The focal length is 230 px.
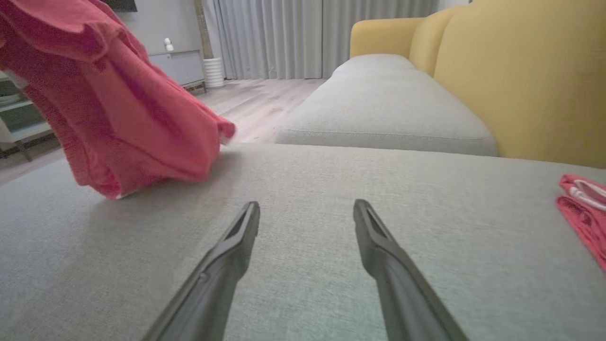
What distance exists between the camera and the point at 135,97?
22.2 cm

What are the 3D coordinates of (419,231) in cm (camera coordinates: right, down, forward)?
(10.5, 3.8, 20.9)

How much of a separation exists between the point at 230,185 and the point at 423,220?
21.9 cm

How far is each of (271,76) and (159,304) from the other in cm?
408.2

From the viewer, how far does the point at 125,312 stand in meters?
0.166

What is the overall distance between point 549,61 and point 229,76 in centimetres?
422.3

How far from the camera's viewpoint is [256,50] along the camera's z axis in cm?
359.6

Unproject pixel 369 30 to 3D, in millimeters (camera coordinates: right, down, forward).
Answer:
(705, -1684, 2419)

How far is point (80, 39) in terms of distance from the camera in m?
0.162

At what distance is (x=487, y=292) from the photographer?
0.159 meters

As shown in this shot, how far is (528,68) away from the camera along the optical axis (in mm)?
488

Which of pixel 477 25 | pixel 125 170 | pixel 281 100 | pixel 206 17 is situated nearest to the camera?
pixel 125 170

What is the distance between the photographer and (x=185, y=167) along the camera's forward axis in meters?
0.279

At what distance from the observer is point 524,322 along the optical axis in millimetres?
142

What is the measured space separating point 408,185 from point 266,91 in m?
2.985

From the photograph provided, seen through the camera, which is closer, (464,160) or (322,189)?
(322,189)

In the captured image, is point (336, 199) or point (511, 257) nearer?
point (511, 257)

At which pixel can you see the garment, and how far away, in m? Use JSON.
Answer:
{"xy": [118, 118], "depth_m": 0.217}
